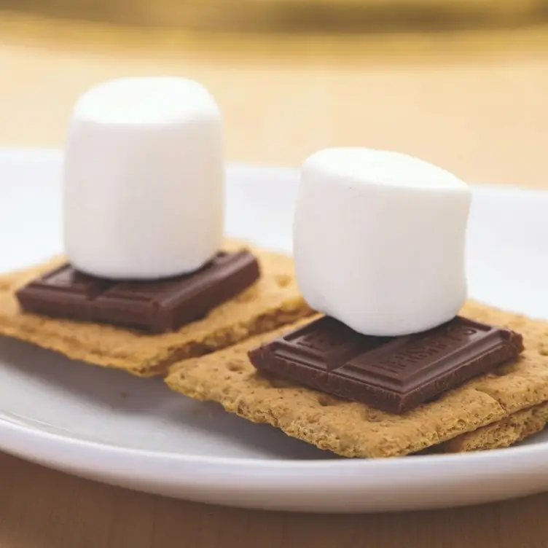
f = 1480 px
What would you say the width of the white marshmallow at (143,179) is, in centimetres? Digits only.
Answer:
2.8
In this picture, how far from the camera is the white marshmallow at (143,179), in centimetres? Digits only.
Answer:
26.1
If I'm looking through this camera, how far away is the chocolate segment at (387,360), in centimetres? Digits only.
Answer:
23.2
